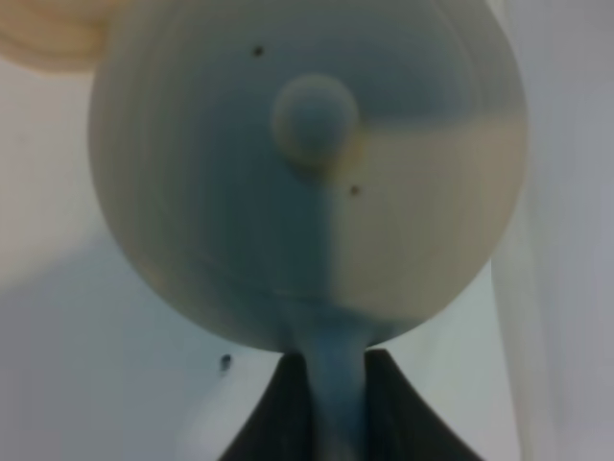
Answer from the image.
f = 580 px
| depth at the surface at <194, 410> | 10.0 in. |
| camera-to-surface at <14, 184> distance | 7.7 in. |
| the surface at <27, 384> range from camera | 8.1 in. |
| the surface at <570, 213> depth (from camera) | 14.6 in. |
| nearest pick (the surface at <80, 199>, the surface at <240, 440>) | The surface at <240, 440>. |
